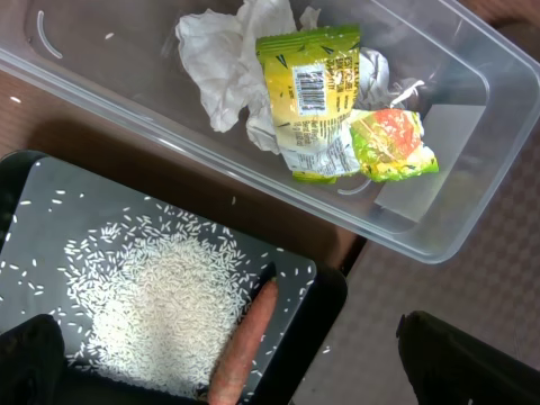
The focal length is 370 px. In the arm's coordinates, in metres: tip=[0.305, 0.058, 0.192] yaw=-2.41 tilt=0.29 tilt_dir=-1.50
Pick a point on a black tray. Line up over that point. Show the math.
Black tray: pixel (30, 173)
Spot straight below the gripper: (180, 188)
Error right in the picture ≈ -0.108 m
Error up in the picture ≈ 0.014 m
Picture right, in the arm's axes = (cos(yaw), sin(yaw)) = (cos(-2.41), sin(-2.41)) = (-0.744, -0.668)
Picture up, in the arm's axes = (-sin(yaw), cos(yaw)) = (0.668, -0.744)
Move = error right × picture right + error up × picture up = -0.108 × (-0.744, -0.668) + 0.014 × (0.668, -0.744) = (0.090, 0.062) m
Target = tip + move = (0.305, 0.058) + (0.090, 0.062) = (0.395, 0.120) m
Distance to move = √(0.090² + 0.062²) = 0.109 m
Lined up before the move (within 0.02 m)? 0.109 ≥ 0.02, so no
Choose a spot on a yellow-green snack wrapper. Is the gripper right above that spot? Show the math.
Yellow-green snack wrapper: pixel (308, 60)
Spot straight below the gripper: (180, 188)
Error right in the picture ≈ 0.068 m
Error up in the picture ≈ 0.087 m
Picture right, in the arm's axes = (cos(yaw), sin(yaw)) = (cos(-2.41), sin(-2.41)) = (-0.744, -0.668)
Picture up, in the arm's axes = (-sin(yaw), cos(yaw)) = (0.668, -0.744)
Move = error right × picture right + error up × picture up = 0.068 × (-0.744, -0.668) + 0.087 × (0.668, -0.744) = (0.008, -0.110) m
Target = tip + move = (0.305, 0.058) + (0.008, -0.110) = (0.313, -0.052) m
Distance to move = √(0.008² + (-0.110)²) = 0.110 m
Lined up (within 0.02 m)? 0.110 ≥ 0.02, so no
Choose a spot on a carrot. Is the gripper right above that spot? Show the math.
Carrot: pixel (236, 361)
Spot straight below the gripper: (180, 188)
Error right in the picture ≈ 0.043 m
Error up in the picture ≈ -0.148 m
Picture right, in the arm's axes = (cos(yaw), sin(yaw)) = (cos(-2.41), sin(-2.41)) = (-0.744, -0.668)
Picture up, in the arm's axes = (-sin(yaw), cos(yaw)) = (0.668, -0.744)
Move = error right × picture right + error up × picture up = 0.043 × (-0.744, -0.668) + (-0.148) × (0.668, -0.744) = (-0.131, 0.081) m
Target = tip + move = (0.305, 0.058) + (-0.131, 0.081) = (0.174, 0.139) m
Distance to move = √((-0.131)² + 0.081²) = 0.154 m
Lined up (within 0.02 m)? 0.154 ≥ 0.02, so no
